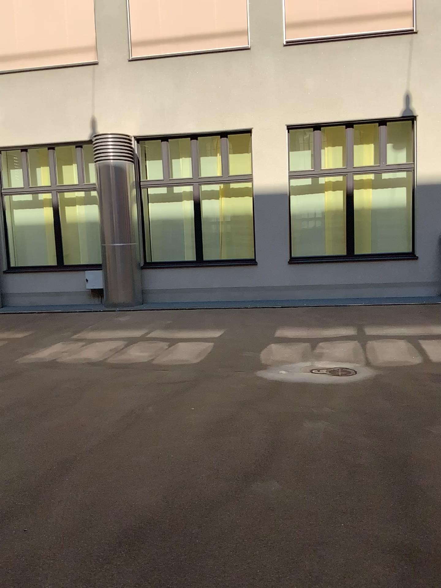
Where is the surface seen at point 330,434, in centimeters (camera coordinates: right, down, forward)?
(80, 104, 359)

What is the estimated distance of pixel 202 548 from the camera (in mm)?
2240

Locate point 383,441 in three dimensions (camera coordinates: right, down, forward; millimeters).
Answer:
(1127, 1033, 3404)

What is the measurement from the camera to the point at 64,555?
2.23 metres

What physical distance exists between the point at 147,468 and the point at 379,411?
1.99 metres

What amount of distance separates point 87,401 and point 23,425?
2.18 ft

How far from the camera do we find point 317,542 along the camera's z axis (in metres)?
2.27

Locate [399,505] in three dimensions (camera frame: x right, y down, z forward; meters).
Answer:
(0.93, 1.11, 2.56)

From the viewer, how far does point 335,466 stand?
10.0 feet

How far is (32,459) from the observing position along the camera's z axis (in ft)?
10.9

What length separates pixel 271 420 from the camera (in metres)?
3.93

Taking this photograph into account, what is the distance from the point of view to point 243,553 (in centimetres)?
219

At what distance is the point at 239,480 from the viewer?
9.51 ft

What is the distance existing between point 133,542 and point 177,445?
1146mm

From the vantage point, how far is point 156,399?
4.56 m
